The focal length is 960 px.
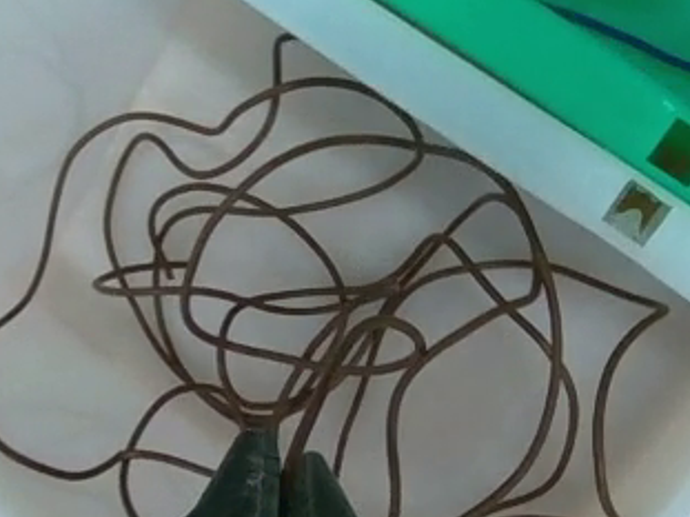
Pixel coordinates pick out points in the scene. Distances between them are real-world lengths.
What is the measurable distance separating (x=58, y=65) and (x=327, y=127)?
0.061 m

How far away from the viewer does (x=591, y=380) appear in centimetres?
21.2

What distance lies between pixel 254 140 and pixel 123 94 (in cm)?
3.4

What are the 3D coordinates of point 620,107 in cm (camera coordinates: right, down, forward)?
(3.7, -2.0, 13.3)

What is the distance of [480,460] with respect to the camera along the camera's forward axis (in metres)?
0.221

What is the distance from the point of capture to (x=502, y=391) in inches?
8.59

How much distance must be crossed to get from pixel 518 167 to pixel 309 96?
0.317ft

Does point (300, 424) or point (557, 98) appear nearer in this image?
point (557, 98)

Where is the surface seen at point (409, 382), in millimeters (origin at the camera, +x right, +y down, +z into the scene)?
(15, 29, 224)

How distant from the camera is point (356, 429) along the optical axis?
0.228 meters

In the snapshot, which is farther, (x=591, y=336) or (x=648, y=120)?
(x=591, y=336)

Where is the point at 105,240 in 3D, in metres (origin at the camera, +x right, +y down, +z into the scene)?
(-0.062, -0.004, 0.243)

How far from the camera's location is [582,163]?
135 millimetres

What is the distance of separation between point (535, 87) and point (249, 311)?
11.6cm

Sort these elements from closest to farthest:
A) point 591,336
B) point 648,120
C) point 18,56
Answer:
point 648,120
point 18,56
point 591,336

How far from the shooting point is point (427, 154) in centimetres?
21.9

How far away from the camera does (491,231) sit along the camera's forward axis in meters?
0.216

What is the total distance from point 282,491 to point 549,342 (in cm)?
11.0

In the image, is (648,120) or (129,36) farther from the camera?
(129,36)

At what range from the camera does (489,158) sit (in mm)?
139

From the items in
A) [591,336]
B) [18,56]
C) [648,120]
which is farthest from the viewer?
[591,336]

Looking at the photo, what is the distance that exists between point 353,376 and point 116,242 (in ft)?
0.231

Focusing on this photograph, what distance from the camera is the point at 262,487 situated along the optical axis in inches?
4.56
